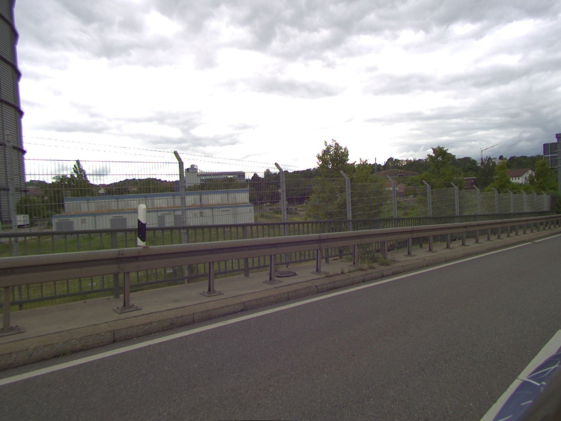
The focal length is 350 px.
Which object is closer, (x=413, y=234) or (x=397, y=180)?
(x=413, y=234)

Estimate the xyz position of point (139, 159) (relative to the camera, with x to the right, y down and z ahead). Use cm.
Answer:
(-230, -79, 551)

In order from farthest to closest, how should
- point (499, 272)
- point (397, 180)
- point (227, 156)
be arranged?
point (397, 180)
point (499, 272)
point (227, 156)

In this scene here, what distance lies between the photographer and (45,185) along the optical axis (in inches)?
182

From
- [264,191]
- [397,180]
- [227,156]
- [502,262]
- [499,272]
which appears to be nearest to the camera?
[227,156]

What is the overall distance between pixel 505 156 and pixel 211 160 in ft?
74.8

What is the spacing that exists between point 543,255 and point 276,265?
53.2 feet

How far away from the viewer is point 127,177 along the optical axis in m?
5.40

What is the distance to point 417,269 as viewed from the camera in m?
8.62

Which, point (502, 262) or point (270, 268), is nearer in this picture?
point (502, 262)

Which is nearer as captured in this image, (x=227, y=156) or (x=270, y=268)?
(x=227, y=156)

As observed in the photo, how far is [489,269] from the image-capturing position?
857 centimetres

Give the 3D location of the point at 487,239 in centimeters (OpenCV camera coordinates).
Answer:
(823, 109, 1454)

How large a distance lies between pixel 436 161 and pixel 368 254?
36.8ft

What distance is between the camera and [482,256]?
10723mm

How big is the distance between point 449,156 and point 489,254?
301 inches

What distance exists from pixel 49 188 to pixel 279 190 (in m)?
4.45

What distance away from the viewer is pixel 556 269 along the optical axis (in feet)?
28.6

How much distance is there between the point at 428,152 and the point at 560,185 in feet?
55.1

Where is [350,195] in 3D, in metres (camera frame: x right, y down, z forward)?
(2.26, -0.47, 11.51)

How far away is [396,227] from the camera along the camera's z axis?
929cm

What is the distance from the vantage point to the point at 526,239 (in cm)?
1571

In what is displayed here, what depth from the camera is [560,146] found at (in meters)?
30.6
